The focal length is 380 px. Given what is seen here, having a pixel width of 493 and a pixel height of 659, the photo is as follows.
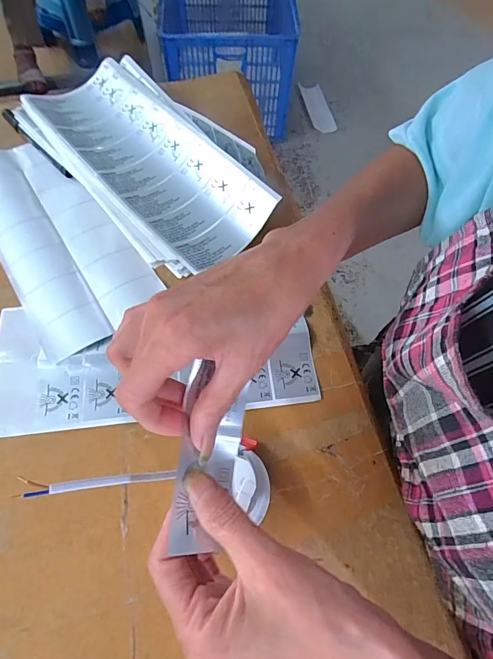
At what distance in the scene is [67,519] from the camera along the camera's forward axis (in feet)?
0.993

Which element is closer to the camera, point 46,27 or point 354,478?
point 354,478

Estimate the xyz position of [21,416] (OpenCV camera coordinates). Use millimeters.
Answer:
(-195, 75, 332)

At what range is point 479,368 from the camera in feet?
0.639

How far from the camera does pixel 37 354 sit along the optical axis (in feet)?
1.146

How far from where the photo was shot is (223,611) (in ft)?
0.574

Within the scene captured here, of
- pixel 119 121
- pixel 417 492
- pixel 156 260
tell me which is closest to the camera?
pixel 417 492

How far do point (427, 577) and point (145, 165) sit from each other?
0.471 metres

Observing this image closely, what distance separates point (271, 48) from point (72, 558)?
157.4 cm

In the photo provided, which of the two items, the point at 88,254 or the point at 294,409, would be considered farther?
the point at 88,254

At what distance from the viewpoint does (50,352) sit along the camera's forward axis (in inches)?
13.83

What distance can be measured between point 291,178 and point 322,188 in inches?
5.64

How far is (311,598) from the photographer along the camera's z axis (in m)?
0.171

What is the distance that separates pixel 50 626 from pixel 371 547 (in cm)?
24.0

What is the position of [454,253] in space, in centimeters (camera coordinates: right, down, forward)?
(11.8, -4.4, 21.4)

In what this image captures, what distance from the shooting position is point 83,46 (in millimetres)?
1887

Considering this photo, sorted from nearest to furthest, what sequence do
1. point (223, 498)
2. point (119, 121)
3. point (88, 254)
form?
point (223, 498)
point (88, 254)
point (119, 121)

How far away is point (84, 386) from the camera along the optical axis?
344 mm

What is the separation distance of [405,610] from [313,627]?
0.160m

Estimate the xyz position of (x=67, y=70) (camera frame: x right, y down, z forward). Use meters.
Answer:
(-0.923, -1.335, 1.934)

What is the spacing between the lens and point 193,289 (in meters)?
0.192

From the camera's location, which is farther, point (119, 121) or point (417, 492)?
point (119, 121)

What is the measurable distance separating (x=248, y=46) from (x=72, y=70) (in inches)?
44.77
